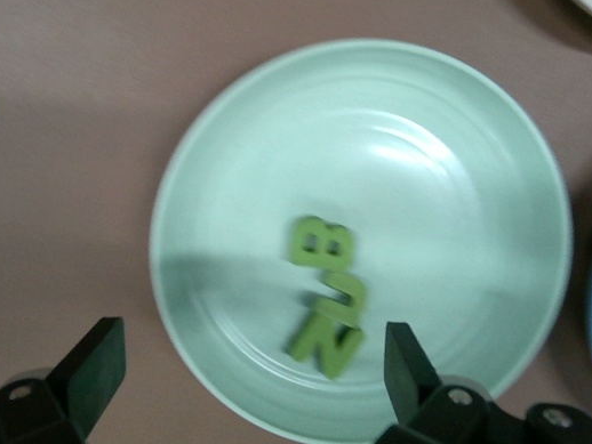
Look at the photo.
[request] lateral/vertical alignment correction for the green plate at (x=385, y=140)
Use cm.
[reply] right: 6.2 cm / up: 7.4 cm
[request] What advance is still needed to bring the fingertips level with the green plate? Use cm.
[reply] 6.5 cm
